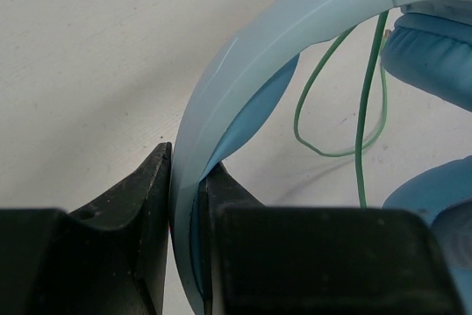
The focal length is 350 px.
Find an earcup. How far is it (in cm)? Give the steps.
Position in the image: (435, 53)
Edges: (430, 92), (460, 23)
Apparent span = √((460 - 430)² + (92 - 23)²) = 75 px
Real span ≈ 2.3 cm
Depth = focal length · real span / apparent span = 350 · 2.3 / 75 = 10.7 cm
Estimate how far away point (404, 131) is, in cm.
38.1
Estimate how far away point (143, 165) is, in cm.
11.8
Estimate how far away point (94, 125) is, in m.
0.34
